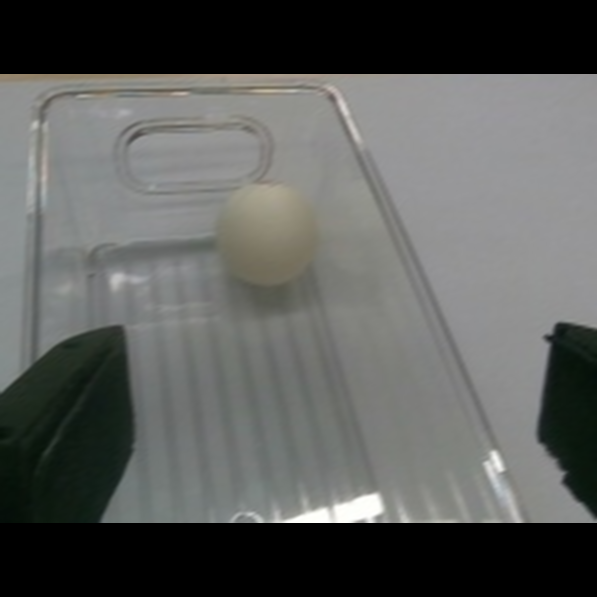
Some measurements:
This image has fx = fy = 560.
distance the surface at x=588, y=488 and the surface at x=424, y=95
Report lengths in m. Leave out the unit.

0.287

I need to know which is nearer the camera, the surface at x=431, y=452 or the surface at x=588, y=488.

surface at x=588, y=488

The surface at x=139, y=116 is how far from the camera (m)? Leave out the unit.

0.191

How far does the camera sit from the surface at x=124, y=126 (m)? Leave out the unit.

0.192

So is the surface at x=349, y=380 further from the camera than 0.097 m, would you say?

Yes.

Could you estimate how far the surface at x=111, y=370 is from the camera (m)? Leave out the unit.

0.088

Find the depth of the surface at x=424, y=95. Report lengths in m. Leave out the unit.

0.330

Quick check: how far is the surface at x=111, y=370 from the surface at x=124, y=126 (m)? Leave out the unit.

0.129

